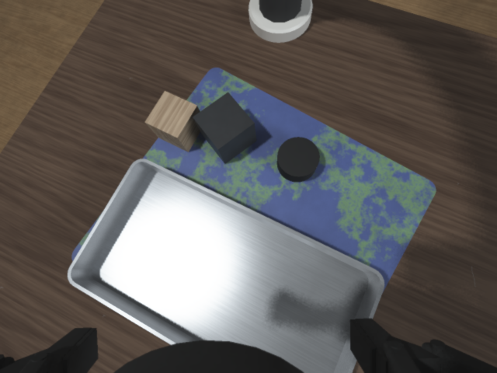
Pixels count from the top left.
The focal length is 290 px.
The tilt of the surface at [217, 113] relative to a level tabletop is 0°.
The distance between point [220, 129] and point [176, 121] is 0.06 metres.
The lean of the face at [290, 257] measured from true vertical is 90°.
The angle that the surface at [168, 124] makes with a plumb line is 90°.
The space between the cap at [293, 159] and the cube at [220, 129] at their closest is 0.04 metres.
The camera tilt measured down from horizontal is 75°.
